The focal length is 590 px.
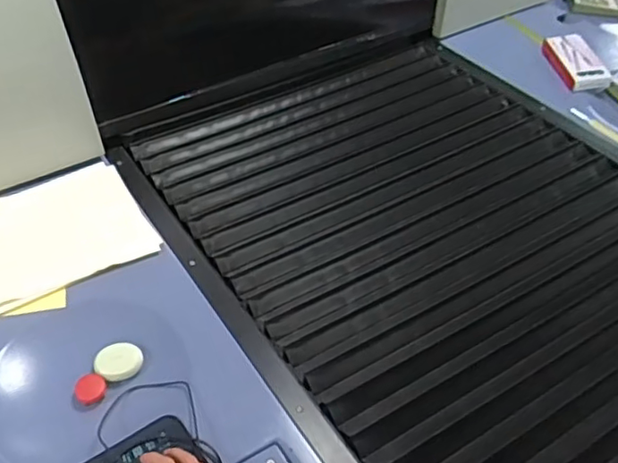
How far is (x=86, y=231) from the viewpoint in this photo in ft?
2.902

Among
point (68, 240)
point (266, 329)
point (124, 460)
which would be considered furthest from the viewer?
point (68, 240)

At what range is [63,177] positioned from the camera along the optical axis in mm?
960

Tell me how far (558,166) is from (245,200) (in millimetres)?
548

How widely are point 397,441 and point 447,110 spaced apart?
684 mm

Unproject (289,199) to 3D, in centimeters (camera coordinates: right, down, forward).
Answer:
(-4.0, -5.1, 99.7)

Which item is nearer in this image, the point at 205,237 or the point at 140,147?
the point at 205,237

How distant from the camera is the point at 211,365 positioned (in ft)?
2.449

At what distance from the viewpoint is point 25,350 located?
0.730 meters

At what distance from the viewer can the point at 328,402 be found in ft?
2.389

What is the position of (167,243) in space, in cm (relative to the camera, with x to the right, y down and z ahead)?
(-21.8, 2.0, 87.4)

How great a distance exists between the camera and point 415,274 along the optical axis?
897mm

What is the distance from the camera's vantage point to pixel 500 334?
2.730 ft

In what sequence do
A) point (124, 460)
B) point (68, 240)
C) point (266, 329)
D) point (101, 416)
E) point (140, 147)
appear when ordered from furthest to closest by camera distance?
point (140, 147)
point (68, 240)
point (266, 329)
point (101, 416)
point (124, 460)

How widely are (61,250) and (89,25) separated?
1.493m

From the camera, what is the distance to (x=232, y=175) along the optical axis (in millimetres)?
1025

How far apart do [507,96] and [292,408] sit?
773 mm

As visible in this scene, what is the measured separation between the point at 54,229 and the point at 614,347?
31.77 inches

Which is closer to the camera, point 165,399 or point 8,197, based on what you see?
point 165,399

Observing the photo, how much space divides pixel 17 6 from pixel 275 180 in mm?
483

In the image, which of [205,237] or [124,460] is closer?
[124,460]

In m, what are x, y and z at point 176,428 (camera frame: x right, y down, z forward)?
(-0.159, 0.233, 0.674)

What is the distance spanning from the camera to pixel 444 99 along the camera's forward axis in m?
1.206
